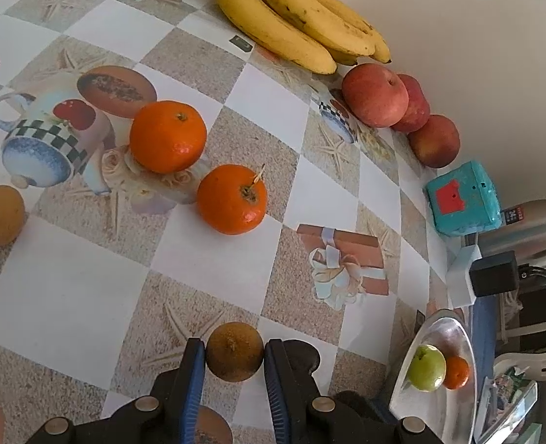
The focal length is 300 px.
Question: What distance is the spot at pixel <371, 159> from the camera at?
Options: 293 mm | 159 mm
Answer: 293 mm

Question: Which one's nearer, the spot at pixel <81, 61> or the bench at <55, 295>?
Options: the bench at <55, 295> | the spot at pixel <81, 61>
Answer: the bench at <55, 295>

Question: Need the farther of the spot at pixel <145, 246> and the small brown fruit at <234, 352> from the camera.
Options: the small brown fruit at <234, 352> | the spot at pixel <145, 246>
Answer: the spot at pixel <145, 246>

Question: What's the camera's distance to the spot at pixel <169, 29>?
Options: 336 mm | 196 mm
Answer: 196 mm

